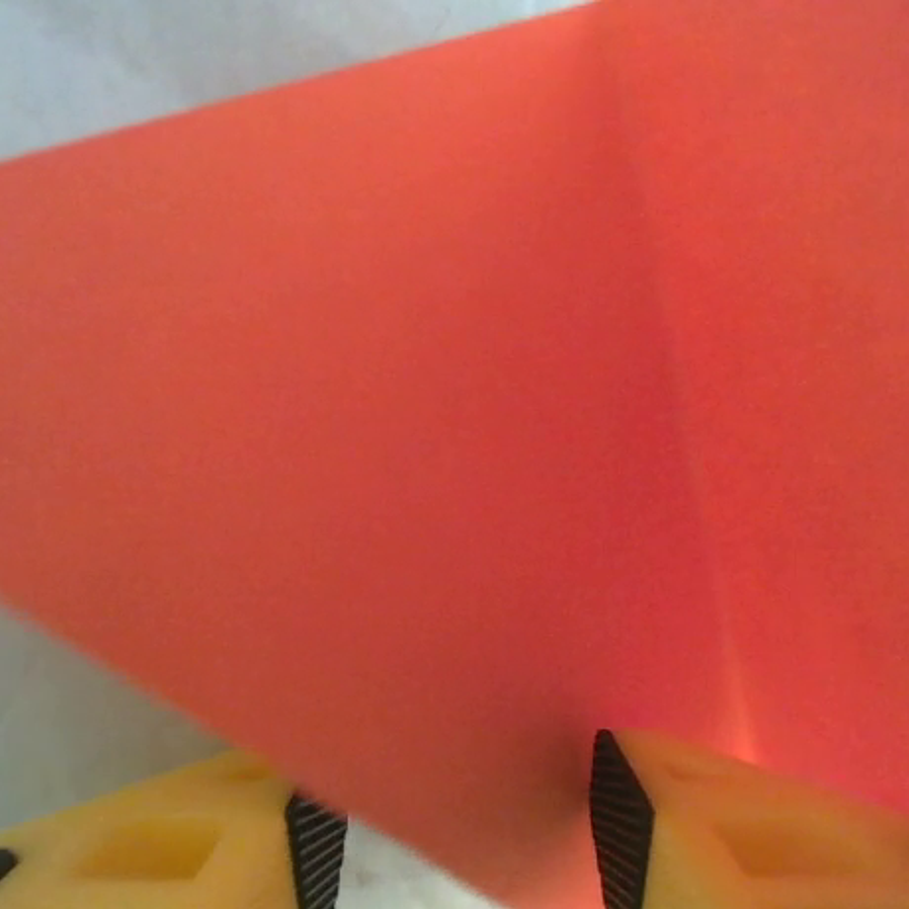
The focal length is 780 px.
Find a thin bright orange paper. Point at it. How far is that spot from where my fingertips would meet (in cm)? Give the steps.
Where the fingertips would meet: pixel (469, 769), depth ≈ 9.3 cm
Thin bright orange paper: pixel (459, 406), depth ≈ 9.2 cm
Ahead = object depth - fingertip depth = 9.2 - 9.3 = -0.1 cm
Right of the fingertips ≈ -0.1 cm
Down from the fingertips ≈ -4.4 cm
Total distance = √(ahead² + right² + down²) = √((-0.1)² + (-0.1)² + (-4.4)²) = 4.4 cm
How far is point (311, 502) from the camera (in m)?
0.086
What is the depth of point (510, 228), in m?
0.093
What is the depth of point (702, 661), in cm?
11.1
